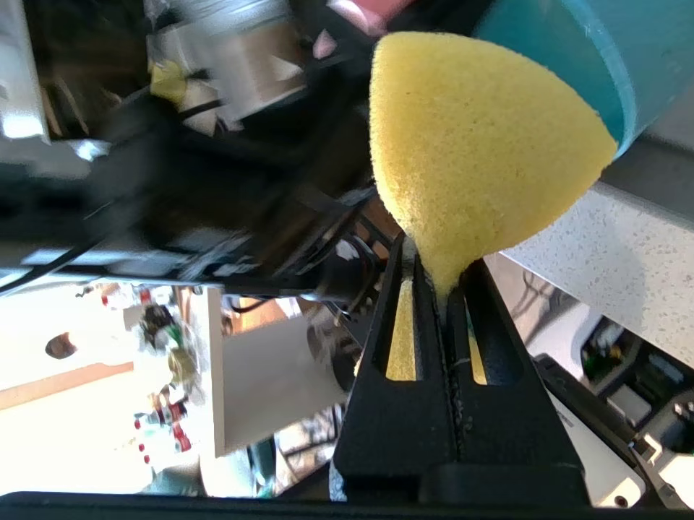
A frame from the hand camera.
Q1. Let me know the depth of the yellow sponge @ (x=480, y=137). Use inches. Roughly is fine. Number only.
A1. 4

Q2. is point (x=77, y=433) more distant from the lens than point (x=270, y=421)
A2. yes

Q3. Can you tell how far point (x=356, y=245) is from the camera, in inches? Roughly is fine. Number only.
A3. 26

